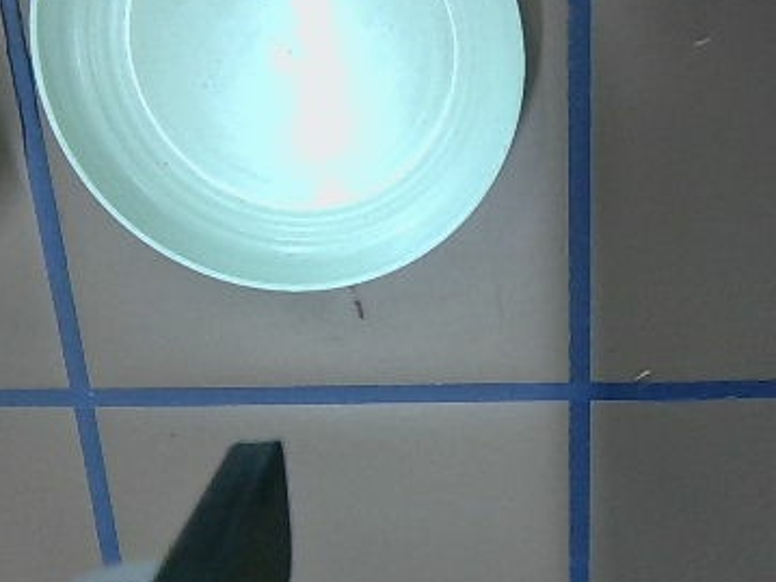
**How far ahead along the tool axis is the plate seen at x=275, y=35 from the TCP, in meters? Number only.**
0.272

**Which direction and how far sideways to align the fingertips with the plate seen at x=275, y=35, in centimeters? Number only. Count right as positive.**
-11.7

